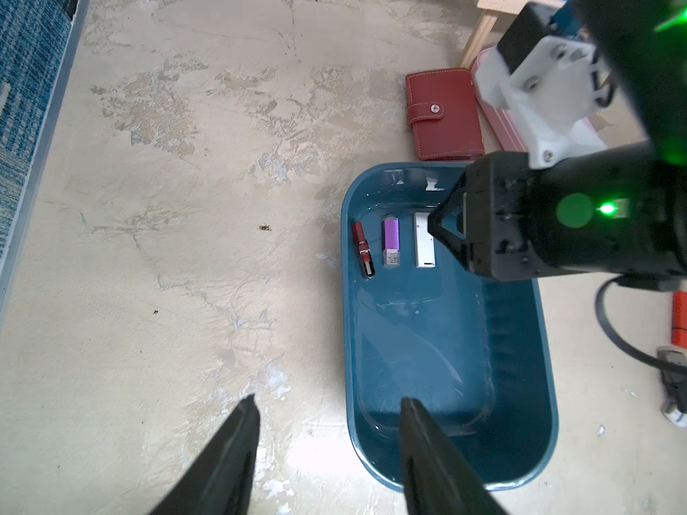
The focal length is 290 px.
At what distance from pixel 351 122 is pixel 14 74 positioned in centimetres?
37.6

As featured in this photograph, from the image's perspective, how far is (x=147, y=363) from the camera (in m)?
0.272

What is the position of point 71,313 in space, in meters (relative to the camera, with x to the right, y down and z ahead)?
(-0.266, 0.051, 0.275)

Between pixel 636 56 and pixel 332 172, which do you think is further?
pixel 332 172

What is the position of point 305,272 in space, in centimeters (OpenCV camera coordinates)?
(-4.1, 1.5, 30.1)

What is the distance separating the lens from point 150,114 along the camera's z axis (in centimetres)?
32.1

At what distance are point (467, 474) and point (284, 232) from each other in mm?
267

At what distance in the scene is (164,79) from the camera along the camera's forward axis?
33.1cm

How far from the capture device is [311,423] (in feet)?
0.898

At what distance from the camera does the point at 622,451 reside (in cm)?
29.4

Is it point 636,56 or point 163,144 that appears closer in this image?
point 636,56

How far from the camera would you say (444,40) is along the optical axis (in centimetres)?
37.1

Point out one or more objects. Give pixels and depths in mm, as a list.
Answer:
- red wallet (444, 113): 328 mm
- box (446, 335): 297 mm

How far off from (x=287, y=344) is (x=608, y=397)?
1.073ft

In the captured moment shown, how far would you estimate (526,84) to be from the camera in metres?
0.173

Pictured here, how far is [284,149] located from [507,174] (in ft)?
0.796

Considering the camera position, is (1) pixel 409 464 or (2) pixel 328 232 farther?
(2) pixel 328 232

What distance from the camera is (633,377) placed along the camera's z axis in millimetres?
308
